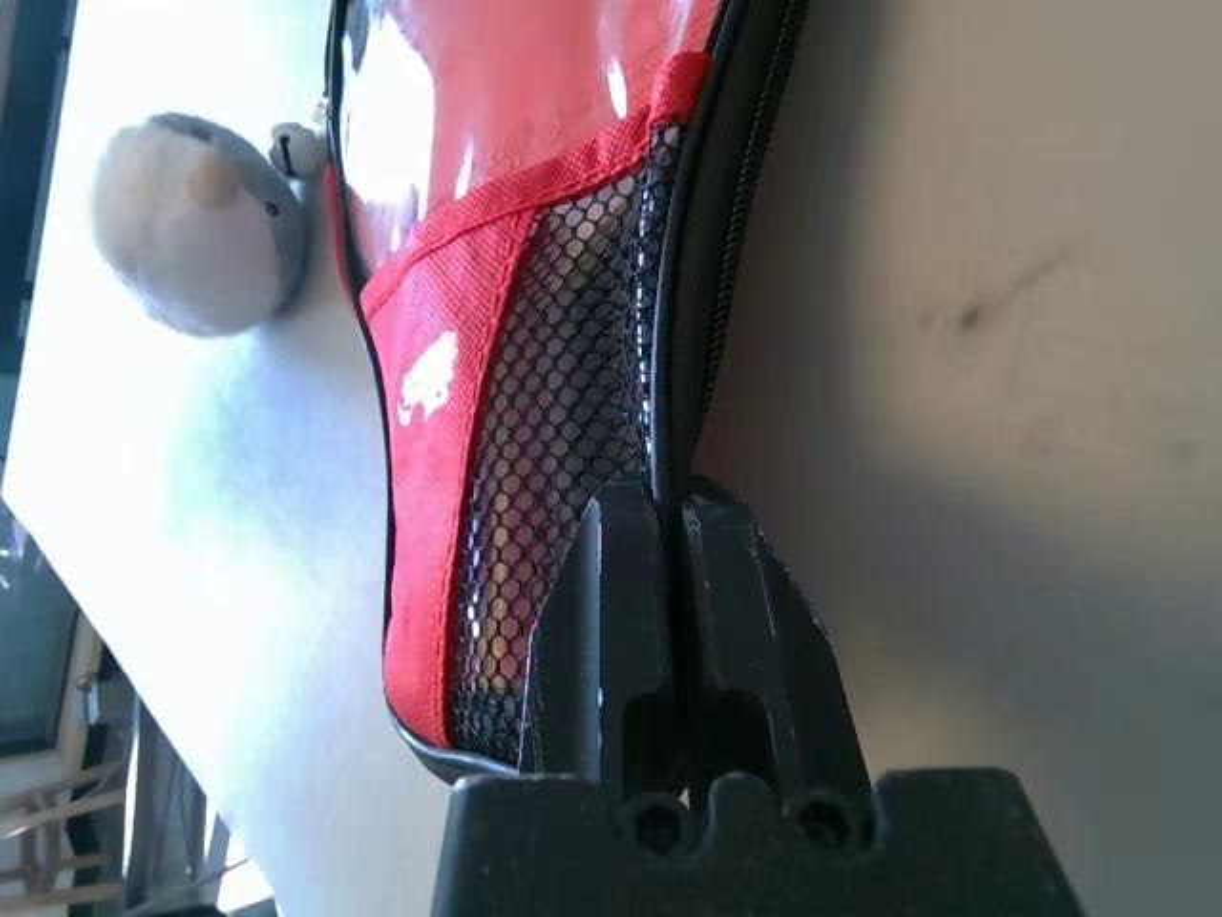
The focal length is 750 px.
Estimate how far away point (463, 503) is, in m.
0.144
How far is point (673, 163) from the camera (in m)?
0.124
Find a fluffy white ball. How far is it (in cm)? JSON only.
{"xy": [199, 218], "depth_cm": 25.0}
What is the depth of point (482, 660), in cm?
13.7
